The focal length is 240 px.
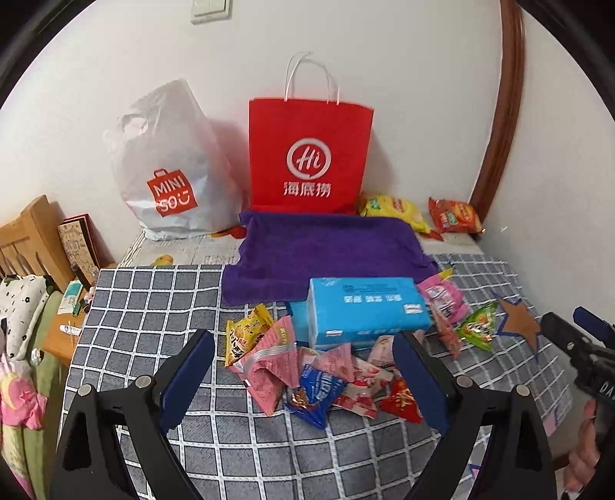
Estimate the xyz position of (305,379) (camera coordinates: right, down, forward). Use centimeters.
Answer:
(0.3, 12.5, 24.2)

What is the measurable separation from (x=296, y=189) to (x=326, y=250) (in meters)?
0.140

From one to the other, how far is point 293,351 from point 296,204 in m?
0.324

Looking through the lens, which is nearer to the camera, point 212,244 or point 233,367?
point 233,367

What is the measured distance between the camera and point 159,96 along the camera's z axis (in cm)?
23.7

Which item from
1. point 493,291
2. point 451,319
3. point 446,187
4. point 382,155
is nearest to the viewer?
point 451,319

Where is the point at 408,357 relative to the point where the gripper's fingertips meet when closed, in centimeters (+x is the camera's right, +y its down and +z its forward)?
(4.6, 0.4, -4.0)

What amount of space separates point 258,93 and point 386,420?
1.975 feet

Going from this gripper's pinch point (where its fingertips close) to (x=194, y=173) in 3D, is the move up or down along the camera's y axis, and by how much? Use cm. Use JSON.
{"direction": "up", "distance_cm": 20.3}

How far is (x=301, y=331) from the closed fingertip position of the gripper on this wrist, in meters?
0.192

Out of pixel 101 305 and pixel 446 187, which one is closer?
pixel 101 305

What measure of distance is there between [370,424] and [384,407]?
0.086ft

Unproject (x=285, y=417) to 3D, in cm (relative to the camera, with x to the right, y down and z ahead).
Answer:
(-1.9, 16.2, 22.0)

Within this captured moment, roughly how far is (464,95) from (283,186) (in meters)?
0.563

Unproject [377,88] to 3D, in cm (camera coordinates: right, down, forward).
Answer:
(16.9, -40.8, 40.4)

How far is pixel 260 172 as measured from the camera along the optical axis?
42.9cm

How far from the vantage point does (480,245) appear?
25.15 inches

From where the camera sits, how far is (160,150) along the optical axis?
31.4 centimetres

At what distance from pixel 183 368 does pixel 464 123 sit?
76.2 centimetres

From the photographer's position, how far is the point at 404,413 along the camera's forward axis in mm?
215

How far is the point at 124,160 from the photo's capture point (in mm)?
308

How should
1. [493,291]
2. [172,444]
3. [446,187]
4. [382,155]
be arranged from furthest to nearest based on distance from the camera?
[446,187]
[382,155]
[493,291]
[172,444]

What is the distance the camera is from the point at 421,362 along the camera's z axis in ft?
0.260

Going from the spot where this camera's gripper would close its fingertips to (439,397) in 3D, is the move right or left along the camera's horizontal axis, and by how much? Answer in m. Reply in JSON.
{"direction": "right", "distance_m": 0.047}

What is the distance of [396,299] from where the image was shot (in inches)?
11.48

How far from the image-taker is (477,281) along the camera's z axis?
1.354 feet
